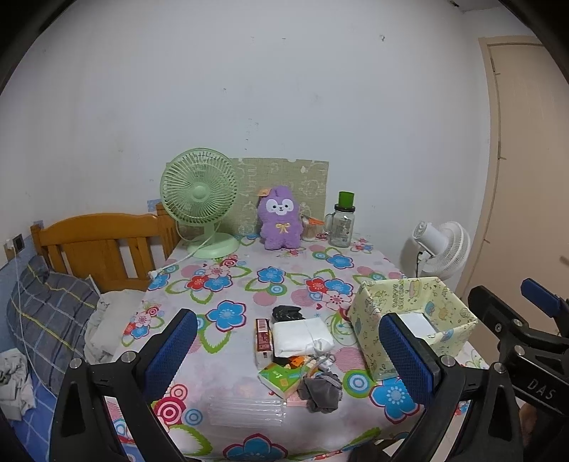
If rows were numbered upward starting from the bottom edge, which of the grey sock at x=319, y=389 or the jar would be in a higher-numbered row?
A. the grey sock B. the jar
B.
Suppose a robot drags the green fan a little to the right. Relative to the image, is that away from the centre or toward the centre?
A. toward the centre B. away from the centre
A.
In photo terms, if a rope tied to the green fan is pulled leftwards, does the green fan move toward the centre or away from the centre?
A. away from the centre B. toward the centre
A.
